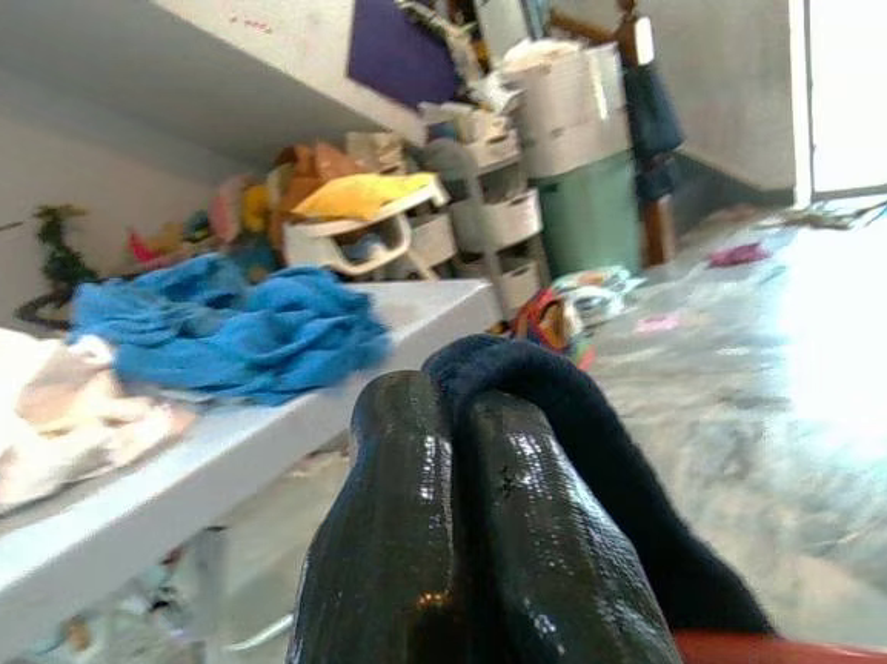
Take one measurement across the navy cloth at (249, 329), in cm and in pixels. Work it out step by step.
Actual size: about 27.9 cm
Opposite edges: (74, 307), (387, 348)
Apparent size = sqrt((387 - 74)^2 + (348 - 307)^2) = 316 px
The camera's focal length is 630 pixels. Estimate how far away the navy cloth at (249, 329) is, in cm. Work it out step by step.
Distance = focal length * actual size / apparent size = 630 * 27.9 / 316 = 55.6 cm
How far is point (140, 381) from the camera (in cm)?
51.0
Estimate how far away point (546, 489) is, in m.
0.07
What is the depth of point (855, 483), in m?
1.23
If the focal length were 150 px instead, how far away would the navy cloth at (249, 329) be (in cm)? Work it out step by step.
Distance = focal length * actual size / apparent size = 150 * 27.9 / 316 = 13.2 cm
